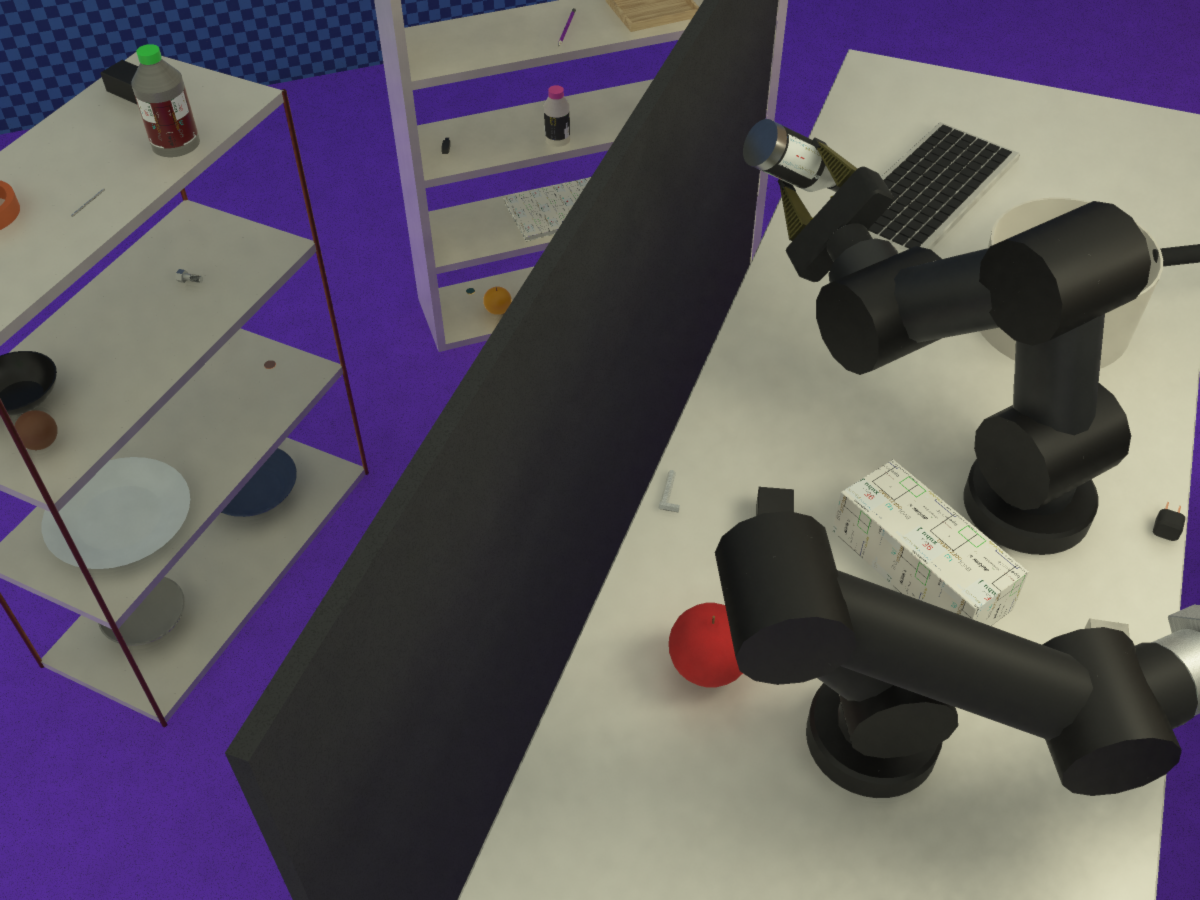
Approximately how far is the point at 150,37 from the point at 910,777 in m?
2.96

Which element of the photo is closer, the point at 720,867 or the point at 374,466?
the point at 720,867

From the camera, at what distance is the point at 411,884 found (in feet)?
4.55

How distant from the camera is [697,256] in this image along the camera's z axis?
1.95 m

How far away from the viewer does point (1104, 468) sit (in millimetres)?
1293

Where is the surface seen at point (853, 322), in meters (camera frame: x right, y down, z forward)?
(0.265, -0.133, 1.313)

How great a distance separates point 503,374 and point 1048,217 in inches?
30.89

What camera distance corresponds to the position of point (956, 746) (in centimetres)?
119.2

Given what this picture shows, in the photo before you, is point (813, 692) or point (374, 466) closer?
point (813, 692)

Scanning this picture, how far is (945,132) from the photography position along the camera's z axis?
72.41 inches

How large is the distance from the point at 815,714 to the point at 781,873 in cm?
14.9

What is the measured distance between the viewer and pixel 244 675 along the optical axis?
7.319ft

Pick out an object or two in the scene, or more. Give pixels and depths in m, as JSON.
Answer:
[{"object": "box", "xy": [927, 546], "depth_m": 1.266}, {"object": "charger", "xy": [1169, 524], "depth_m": 1.338}]

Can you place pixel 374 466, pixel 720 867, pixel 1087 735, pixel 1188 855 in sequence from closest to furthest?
pixel 1087 735, pixel 720 867, pixel 1188 855, pixel 374 466

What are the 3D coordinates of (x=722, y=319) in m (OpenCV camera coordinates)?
(0.224, -0.239, 2.302)

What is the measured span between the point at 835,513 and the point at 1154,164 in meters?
0.84

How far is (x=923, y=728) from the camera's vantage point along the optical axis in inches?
42.64

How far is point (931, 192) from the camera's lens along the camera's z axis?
1.74 metres
